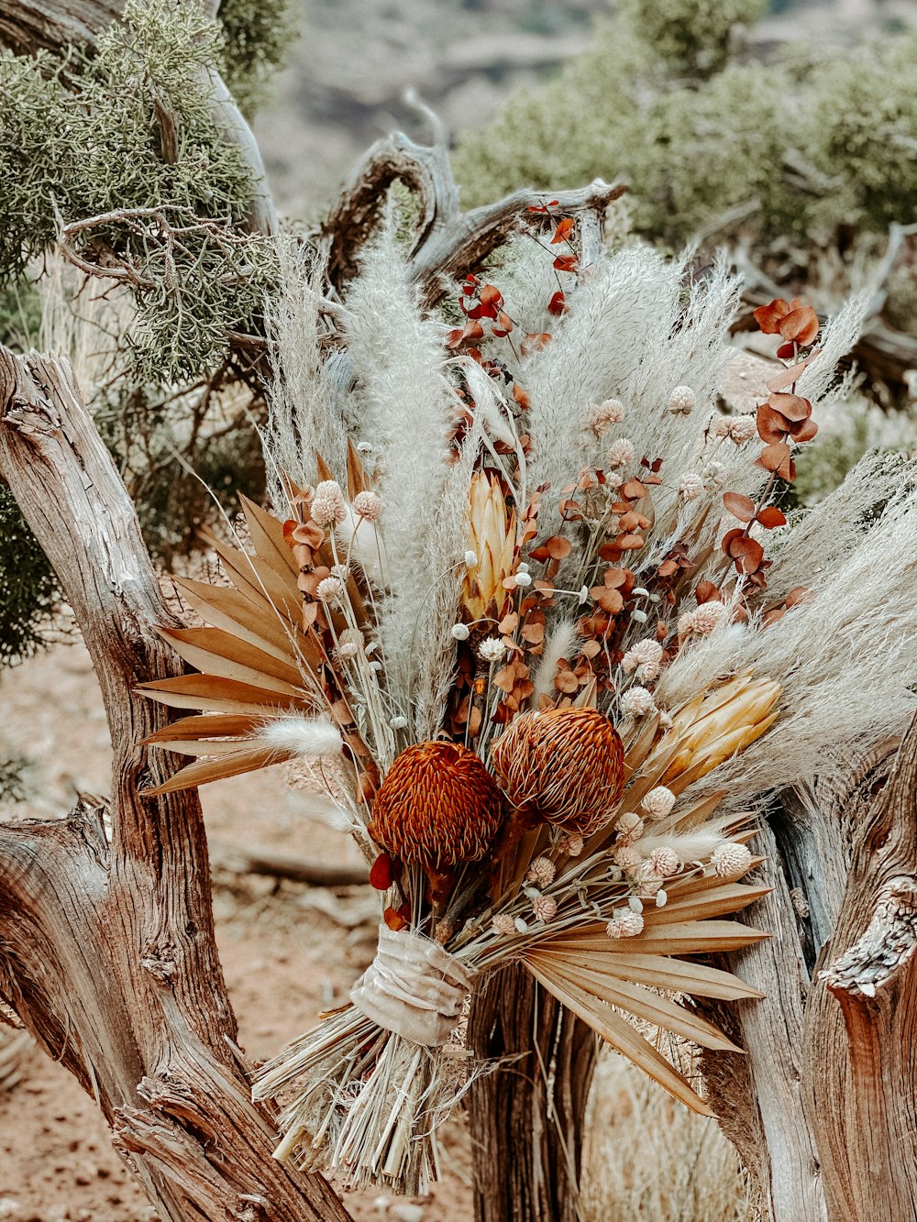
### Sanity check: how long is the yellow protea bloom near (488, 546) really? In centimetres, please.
At full length, the yellow protea bloom near (488, 546) measures close to 8.3 centimetres.

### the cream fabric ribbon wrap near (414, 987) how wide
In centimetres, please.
The real width of the cream fabric ribbon wrap near (414, 987) is roughly 6.2 centimetres.

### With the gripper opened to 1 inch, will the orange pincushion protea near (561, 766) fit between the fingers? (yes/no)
no

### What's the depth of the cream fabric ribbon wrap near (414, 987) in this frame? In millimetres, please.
The distance between the lens and the cream fabric ribbon wrap near (414, 987) is 957 millimetres.

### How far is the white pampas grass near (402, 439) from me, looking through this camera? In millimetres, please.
The camera is separated from the white pampas grass near (402, 439) by 980 millimetres.

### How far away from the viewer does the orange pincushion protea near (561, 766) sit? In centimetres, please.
In this image, the depth of the orange pincushion protea near (561, 766) is roughly 88.3 centimetres.

